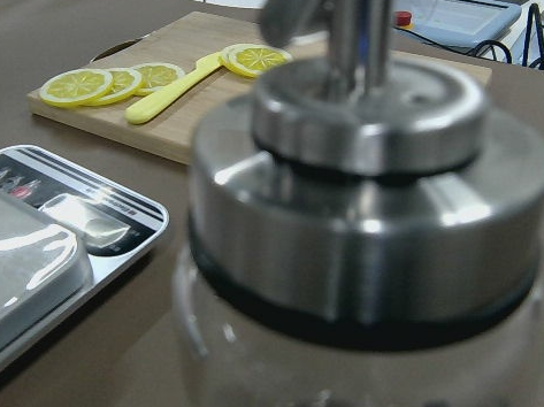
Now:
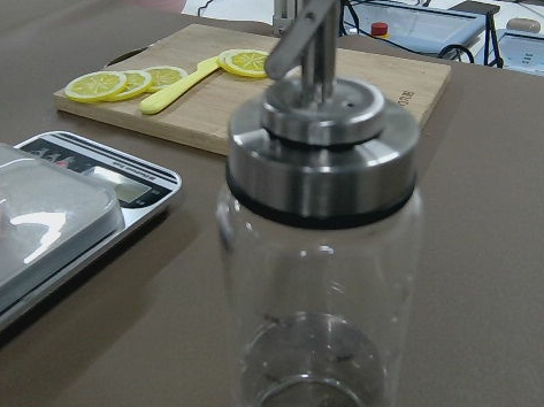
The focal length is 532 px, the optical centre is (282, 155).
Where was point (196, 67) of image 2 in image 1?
[194, 64]
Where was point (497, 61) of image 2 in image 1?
[540, 61]
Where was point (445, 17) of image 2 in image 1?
[473, 6]
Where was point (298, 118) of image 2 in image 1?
moved
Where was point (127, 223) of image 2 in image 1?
[96, 278]
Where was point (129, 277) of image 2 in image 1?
[96, 350]
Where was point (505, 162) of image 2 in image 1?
out of view
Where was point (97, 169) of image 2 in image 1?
[66, 198]
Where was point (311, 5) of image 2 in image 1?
moved
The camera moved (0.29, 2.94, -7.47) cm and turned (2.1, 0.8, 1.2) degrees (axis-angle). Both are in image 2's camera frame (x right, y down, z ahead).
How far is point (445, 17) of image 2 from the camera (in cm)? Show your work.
In image 1: (473, 6)
Lens distortion: small
With the camera's turn undone = (473, 6) rotated by (-2.1, -0.8, -1.2) degrees = (460, 24)
Disparity in x = 460 - 445 = 15 px
Pixels from centre = 460 - 282 = 178 px
Depth = (focal length * move right - pixels from centre * move ahead) / disparity = (532 * 0.29 - 178 * (-7.47)) / 15 = (154.28 - (-1329.66)) / 15 = 1483.94 / 15 = 98.9 cm
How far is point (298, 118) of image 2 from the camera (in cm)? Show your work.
In image 1: it moved, so can't triangulate
Depth by eye ≈ 13.1 cm
